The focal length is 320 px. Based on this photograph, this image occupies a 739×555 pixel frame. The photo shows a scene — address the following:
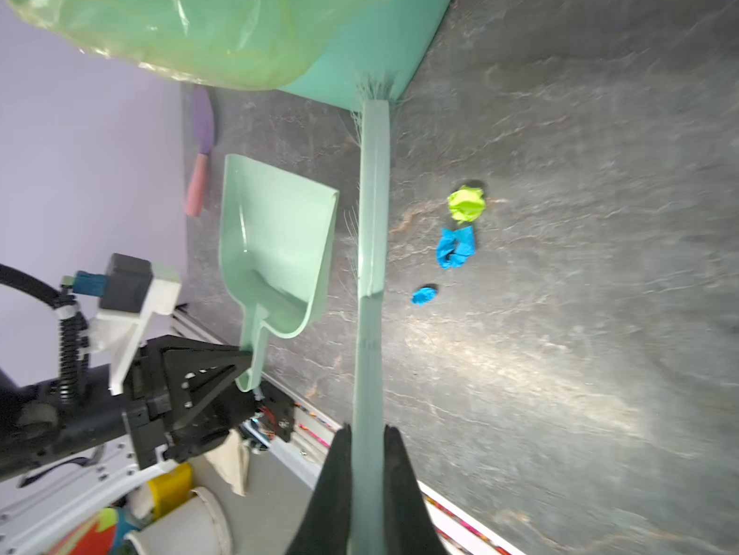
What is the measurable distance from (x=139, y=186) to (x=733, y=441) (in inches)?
33.25

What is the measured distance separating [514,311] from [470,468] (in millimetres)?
165

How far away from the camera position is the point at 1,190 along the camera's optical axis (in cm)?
47.8

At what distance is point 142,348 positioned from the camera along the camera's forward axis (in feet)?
0.92

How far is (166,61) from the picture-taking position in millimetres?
160

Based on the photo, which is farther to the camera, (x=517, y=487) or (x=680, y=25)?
(x=517, y=487)

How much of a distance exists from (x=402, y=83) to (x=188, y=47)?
0.648 ft

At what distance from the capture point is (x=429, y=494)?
0.38 m

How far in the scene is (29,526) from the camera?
35.3 centimetres

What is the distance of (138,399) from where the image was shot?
0.23 meters

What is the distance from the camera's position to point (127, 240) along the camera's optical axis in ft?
2.04

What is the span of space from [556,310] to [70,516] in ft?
1.84

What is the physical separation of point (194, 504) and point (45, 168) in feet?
2.25

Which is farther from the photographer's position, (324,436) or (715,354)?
(324,436)

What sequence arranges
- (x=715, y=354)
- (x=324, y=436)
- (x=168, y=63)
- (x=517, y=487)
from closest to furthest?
(x=168, y=63)
(x=715, y=354)
(x=517, y=487)
(x=324, y=436)

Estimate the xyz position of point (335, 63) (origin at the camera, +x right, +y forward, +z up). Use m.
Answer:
(-0.024, 0.221, 0.143)

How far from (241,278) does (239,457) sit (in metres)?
0.43

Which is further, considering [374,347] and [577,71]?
[577,71]

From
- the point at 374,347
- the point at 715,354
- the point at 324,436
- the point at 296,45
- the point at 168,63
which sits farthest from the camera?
the point at 324,436

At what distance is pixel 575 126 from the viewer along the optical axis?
236mm

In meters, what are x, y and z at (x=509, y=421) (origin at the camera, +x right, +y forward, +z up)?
(0.130, 0.301, -0.125)

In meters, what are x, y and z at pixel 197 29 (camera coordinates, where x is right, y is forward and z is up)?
(-0.083, 0.146, 0.111)

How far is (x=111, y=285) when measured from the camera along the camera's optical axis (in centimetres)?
21.7
